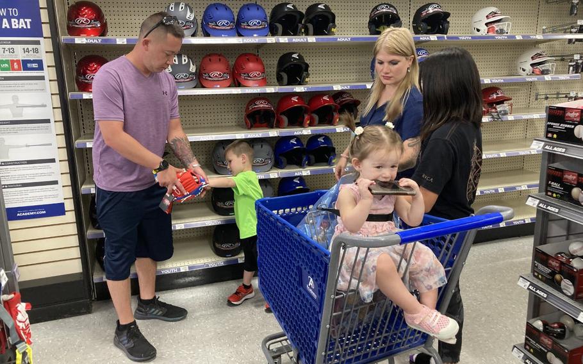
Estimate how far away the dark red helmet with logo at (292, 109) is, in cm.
371.9
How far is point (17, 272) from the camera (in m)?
1.578
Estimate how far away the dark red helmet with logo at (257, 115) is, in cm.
371.5
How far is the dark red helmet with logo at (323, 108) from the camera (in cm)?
381.4
